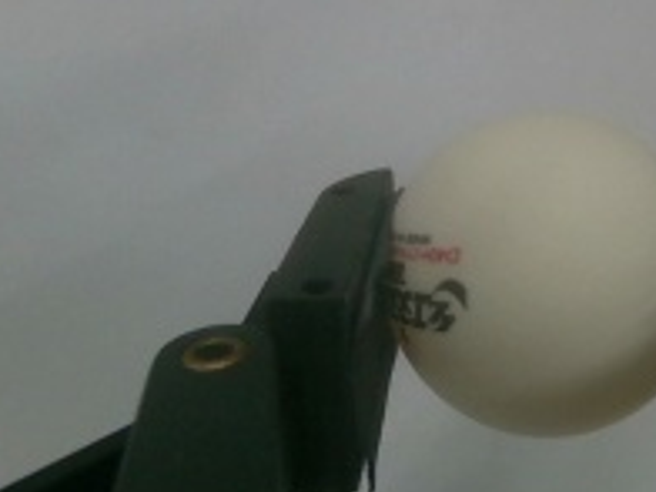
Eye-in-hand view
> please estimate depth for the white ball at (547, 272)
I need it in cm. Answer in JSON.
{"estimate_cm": 6.6}
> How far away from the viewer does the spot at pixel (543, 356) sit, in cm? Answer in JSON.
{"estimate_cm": 6.9}
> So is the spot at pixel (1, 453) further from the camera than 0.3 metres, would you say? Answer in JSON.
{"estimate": false}
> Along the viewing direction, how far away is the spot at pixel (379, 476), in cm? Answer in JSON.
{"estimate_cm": 16.8}
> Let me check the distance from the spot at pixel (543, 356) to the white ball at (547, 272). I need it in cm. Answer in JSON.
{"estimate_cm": 0.8}
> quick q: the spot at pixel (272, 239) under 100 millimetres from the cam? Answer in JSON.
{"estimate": false}
